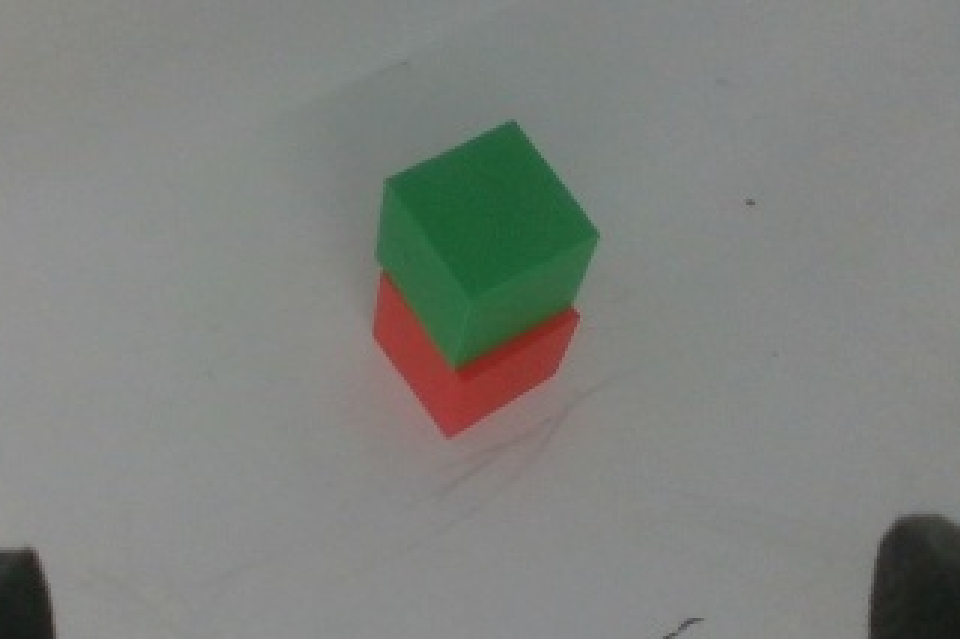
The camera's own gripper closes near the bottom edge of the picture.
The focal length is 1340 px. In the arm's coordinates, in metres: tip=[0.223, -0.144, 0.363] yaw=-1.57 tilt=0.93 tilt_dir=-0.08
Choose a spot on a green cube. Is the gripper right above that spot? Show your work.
Green cube: pixel (488, 230)
Where the gripper would land: below the image
Error right in the image ≈ 0.033 m
Error up in the image ≈ 0.194 m
Image right, in the arm's axes = (cos(yaw), sin(yaw)) = (cos(-1.57), sin(-1.57)) = (0.001, -1.000)
Image up, in the arm's axes = (-sin(yaw), cos(yaw)) = (1.000, 0.001)
Move = error right * image right + error up * image up = 0.033 * (0.001, -1.000) + 0.194 * (1.000, 0.001) = (0.194, -0.033) m
Target = tip + move = (0.223, -0.144) + (0.194, -0.033) = (0.417, -0.177) m
Length of the move = sqrt(0.194^2 + (-0.033)^2) = 0.197 m
Lined up (within 0.02 m)? 0.197 >= 0.02, so no
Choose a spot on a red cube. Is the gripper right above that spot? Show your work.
Red cube: pixel (477, 367)
Where the gripper would land: below the image
Error right in the image ≈ 0.034 m
Error up in the image ≈ 0.177 m
Image right, in the arm's axes = (cos(yaw), sin(yaw)) = (cos(-1.57), sin(-1.57)) = (0.001, -1.000)
Image up, in the arm's axes = (-sin(yaw), cos(yaw)) = (1.000, 0.001)
Move = error right * image right + error up * image up = 0.034 * (0.001, -1.000) + 0.177 * (1.000, 0.001) = (0.177, -0.034) m
Target = tip + move = (0.223, -0.144) + (0.177, -0.034) = (0.400, -0.178) m
Length of the move = sqrt(0.177^2 + (-0.034)^2) = 0.180 m
Lined up (within 0.02 m)? 0.180 >= 0.02, so no
